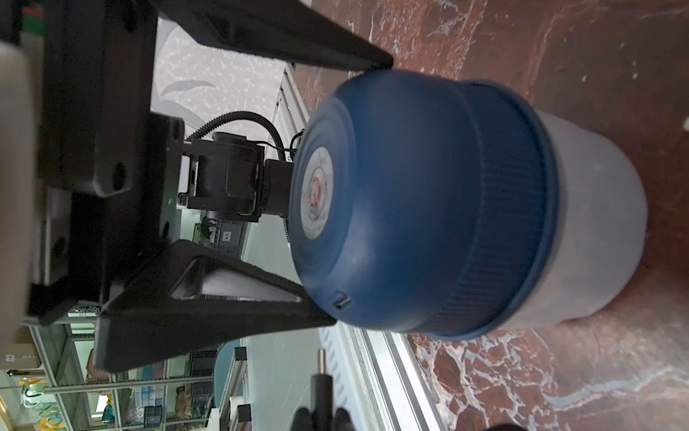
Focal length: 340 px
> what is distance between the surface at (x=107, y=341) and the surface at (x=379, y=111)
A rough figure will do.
4 inches
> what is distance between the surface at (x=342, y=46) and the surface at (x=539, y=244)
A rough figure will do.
3 inches
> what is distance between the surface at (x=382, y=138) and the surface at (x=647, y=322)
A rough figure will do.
5 inches
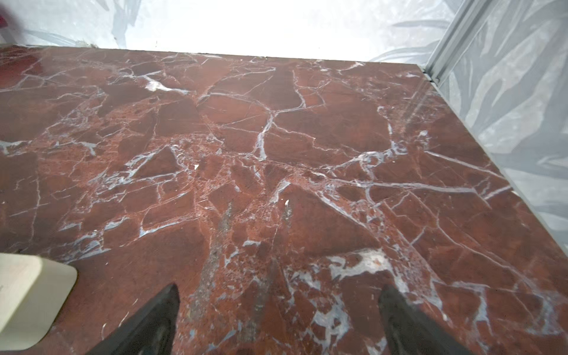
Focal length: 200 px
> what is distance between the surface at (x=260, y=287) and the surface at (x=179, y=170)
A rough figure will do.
5 inches
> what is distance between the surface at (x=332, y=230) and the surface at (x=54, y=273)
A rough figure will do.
8 inches
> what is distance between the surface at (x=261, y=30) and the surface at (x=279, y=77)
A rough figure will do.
5 inches
